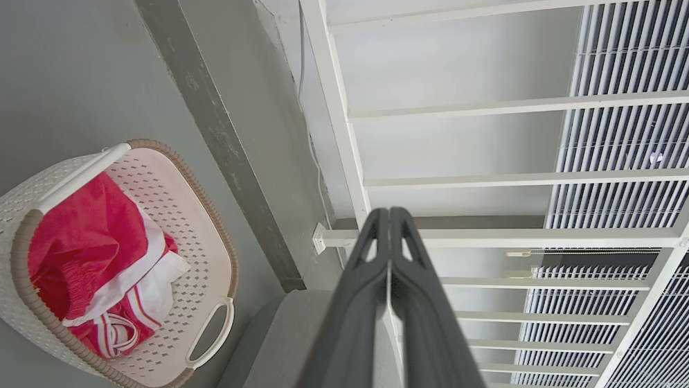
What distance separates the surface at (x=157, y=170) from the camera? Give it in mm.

452 mm

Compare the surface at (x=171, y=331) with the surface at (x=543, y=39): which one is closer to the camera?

the surface at (x=171, y=331)

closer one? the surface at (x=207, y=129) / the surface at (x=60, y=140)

the surface at (x=60, y=140)

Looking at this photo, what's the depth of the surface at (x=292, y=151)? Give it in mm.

902 mm

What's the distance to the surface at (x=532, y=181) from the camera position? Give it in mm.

740 mm

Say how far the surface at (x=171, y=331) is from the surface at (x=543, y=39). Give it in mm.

967 mm

